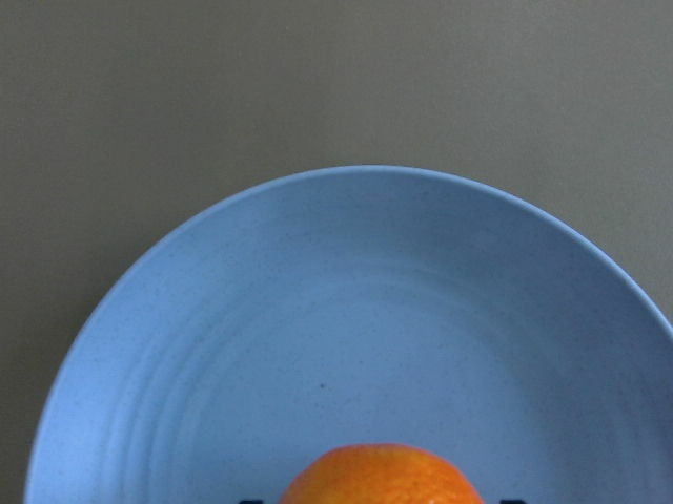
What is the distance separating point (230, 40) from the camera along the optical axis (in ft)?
0.752

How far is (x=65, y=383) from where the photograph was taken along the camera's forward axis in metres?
0.170

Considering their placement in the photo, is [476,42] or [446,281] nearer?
[446,281]

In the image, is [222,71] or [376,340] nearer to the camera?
[376,340]

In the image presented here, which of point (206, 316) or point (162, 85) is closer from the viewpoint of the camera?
point (206, 316)

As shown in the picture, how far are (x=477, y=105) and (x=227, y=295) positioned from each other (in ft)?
0.441

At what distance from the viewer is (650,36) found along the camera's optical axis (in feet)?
0.695

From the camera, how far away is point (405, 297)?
0.193 m

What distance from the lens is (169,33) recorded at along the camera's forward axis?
23.3 cm

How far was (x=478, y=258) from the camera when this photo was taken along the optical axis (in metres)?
0.183

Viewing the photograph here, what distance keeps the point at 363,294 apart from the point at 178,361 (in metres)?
0.077

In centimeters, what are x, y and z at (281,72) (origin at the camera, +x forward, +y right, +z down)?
(22.4, -2.6, -8.2)

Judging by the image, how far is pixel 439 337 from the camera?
0.624 feet

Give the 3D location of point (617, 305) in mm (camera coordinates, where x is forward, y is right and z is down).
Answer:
(171, 99, 19)

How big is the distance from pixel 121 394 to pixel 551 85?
21.7 cm

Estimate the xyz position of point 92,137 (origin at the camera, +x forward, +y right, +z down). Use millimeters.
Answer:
(226, -114, -53)

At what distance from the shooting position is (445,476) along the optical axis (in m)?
0.146

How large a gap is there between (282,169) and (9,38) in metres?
0.157

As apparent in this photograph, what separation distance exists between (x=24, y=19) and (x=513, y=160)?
0.810 feet

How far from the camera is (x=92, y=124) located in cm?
22.7

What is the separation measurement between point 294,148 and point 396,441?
0.425ft
